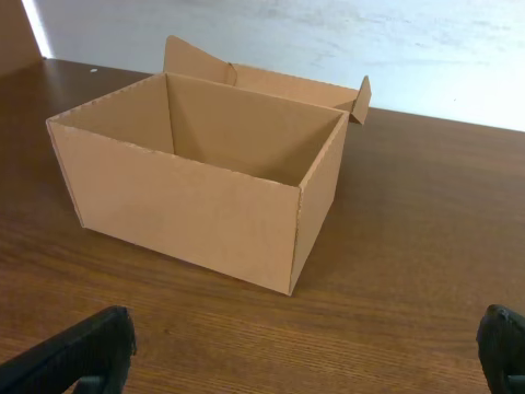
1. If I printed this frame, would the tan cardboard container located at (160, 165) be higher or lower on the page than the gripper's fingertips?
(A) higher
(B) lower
A
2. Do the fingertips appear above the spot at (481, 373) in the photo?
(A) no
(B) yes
B
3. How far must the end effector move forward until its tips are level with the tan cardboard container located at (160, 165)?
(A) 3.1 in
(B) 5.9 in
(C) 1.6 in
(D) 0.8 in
B
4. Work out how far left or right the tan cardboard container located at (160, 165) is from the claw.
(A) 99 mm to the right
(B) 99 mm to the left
B
